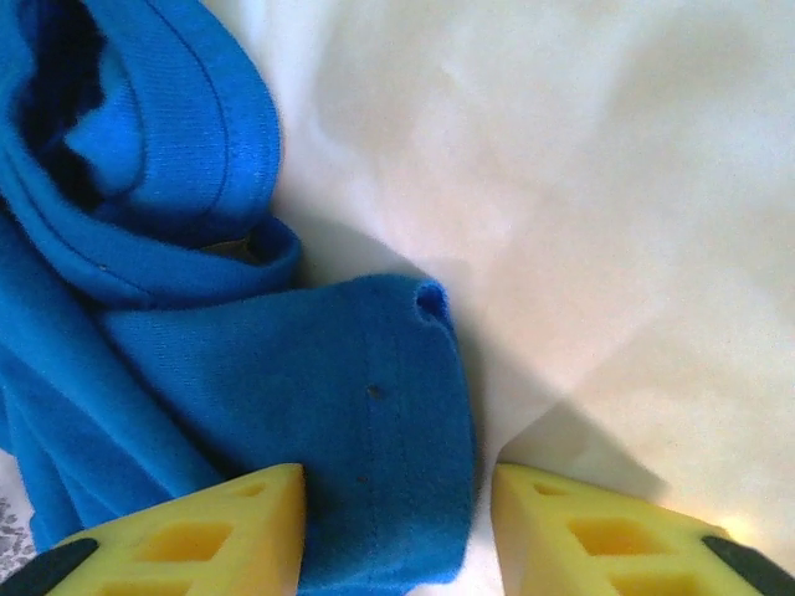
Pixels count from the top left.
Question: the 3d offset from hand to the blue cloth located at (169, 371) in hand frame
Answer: 0.041 m to the left, then 0.024 m up, then 0.004 m forward.

